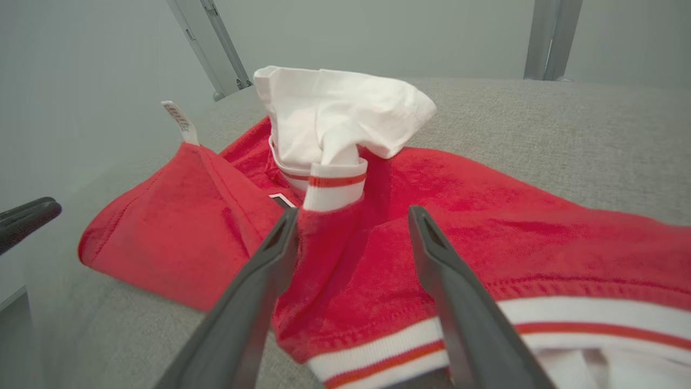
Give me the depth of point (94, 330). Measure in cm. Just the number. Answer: 18.7
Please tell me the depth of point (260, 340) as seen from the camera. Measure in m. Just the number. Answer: 0.069
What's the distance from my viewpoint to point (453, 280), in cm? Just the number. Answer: 7.4
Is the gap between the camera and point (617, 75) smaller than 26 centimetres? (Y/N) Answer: N
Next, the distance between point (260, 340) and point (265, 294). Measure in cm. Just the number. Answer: 1.1
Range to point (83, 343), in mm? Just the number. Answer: 183
